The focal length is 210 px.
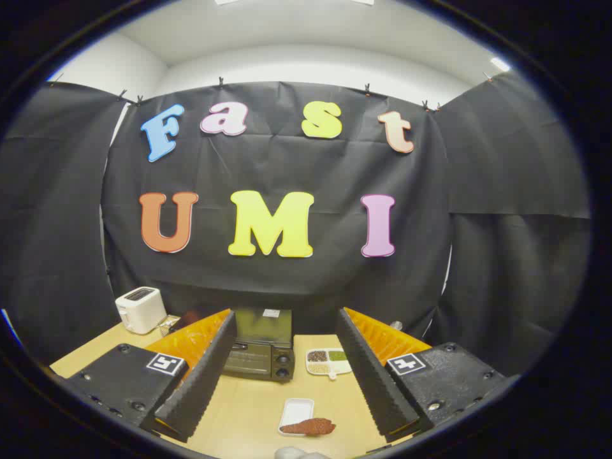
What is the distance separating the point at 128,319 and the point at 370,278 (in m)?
1.010

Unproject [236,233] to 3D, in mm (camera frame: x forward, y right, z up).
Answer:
(818, -285, -19)

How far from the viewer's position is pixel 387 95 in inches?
32.04

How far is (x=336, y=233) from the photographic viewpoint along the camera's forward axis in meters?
0.843

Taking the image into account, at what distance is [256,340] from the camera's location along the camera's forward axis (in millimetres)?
418

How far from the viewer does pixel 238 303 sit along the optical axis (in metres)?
0.783

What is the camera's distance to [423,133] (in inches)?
32.09

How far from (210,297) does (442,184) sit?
124.9 cm

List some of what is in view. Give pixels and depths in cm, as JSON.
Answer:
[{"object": "shut toaster oven", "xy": [260, 352], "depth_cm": 39.9}]

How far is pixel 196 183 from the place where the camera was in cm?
79.9

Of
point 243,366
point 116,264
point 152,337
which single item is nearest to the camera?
point 243,366

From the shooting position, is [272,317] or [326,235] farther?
[326,235]

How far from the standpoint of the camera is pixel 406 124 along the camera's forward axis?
824 millimetres

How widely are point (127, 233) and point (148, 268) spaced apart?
0.235 meters

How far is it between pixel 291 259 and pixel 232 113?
856mm

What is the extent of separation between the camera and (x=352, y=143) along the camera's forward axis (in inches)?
33.69

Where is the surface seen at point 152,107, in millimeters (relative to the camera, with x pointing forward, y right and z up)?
(716, -884, 849)

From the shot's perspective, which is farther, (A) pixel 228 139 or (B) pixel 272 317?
(A) pixel 228 139
